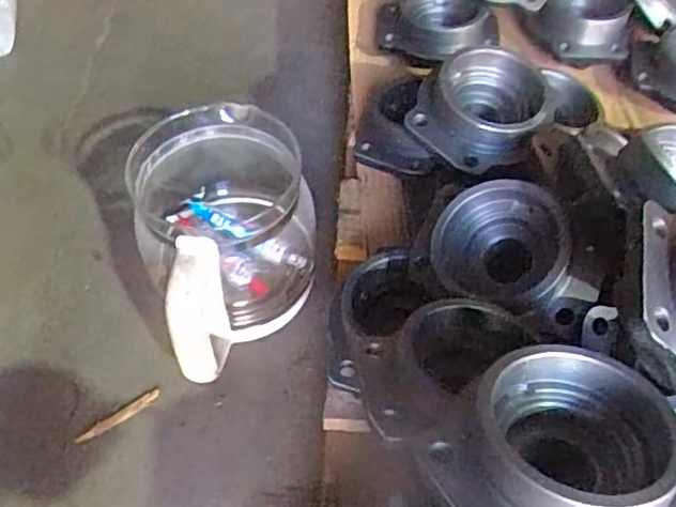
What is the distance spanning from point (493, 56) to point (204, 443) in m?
0.403

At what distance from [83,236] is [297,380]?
29.8 centimetres

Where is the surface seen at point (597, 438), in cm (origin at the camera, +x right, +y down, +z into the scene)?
(12.1, 8.6, 31.3)

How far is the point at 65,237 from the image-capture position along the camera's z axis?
0.737 m

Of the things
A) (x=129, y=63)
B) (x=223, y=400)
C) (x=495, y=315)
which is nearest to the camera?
(x=495, y=315)

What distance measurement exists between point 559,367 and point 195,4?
0.950m

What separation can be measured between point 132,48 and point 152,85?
11.8cm

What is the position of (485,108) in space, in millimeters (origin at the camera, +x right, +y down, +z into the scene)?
(120, -119, 548)

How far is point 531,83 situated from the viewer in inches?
21.00

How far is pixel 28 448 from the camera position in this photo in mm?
586

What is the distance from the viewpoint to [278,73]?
0.892 meters

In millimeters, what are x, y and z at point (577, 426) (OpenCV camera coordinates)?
(113, 81, 316)

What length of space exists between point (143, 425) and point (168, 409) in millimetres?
25

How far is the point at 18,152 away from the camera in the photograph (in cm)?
82.4

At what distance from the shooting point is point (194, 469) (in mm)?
571

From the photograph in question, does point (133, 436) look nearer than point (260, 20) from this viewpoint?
Yes

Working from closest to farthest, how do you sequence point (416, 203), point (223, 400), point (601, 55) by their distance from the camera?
point (416, 203), point (223, 400), point (601, 55)

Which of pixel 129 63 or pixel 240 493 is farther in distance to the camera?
pixel 129 63

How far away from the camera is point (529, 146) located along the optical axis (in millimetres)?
488

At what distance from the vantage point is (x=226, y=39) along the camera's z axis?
3.304 feet

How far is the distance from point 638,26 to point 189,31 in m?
0.641

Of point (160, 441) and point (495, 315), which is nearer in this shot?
point (495, 315)

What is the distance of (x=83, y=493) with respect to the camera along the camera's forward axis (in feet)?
1.838
